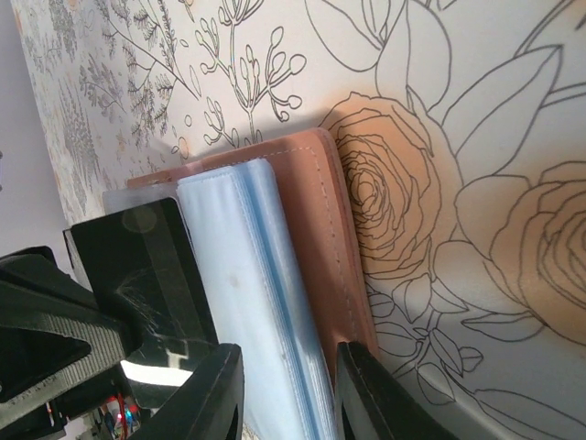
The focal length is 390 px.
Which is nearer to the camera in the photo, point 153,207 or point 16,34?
point 153,207

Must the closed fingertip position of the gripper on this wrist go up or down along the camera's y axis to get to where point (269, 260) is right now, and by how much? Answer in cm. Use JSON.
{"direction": "up", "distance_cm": 2.5}

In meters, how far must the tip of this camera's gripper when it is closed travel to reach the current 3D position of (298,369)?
0.006

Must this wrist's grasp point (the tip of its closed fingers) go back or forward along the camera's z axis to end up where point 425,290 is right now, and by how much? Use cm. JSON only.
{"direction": "back", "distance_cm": 1.9}

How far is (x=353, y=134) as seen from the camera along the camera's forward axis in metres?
0.08

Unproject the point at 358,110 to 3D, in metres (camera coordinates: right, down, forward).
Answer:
(0.013, -0.022, 0.078)

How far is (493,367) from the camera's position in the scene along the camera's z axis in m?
0.07

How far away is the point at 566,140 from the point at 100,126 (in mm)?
275

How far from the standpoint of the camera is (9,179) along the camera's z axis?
58.0 centimetres

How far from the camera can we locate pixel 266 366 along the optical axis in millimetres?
109

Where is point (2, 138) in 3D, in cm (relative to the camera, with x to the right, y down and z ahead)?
(-41.7, -11.6, 55.4)

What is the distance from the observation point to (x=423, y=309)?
0.254 ft

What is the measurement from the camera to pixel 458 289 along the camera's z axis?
0.07 m

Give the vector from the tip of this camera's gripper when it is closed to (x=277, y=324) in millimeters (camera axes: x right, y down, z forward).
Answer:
(-4, -9, 4)

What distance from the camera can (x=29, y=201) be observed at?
608 millimetres

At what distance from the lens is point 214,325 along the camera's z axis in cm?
13.6

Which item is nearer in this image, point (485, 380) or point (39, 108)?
point (485, 380)

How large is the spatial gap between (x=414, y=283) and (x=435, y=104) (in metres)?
0.03

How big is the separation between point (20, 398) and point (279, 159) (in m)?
0.16

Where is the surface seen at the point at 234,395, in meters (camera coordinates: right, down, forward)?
(-0.013, 0.038, 0.085)

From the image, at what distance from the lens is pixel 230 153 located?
0.12 m

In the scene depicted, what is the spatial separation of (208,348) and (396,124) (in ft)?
0.37

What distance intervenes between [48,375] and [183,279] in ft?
0.26

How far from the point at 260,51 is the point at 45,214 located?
0.66 meters

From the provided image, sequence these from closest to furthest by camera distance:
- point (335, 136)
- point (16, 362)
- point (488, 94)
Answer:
point (488, 94)
point (335, 136)
point (16, 362)

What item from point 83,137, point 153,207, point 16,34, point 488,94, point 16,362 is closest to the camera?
point 488,94

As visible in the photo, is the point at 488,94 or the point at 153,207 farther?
the point at 153,207
